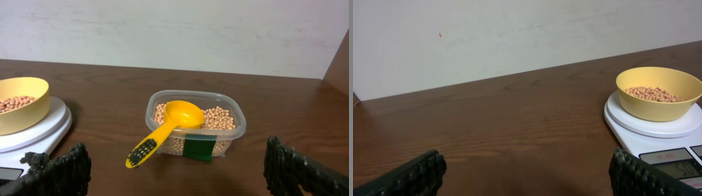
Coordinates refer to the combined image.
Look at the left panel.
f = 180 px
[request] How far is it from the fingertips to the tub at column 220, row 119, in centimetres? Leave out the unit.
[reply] 23.7
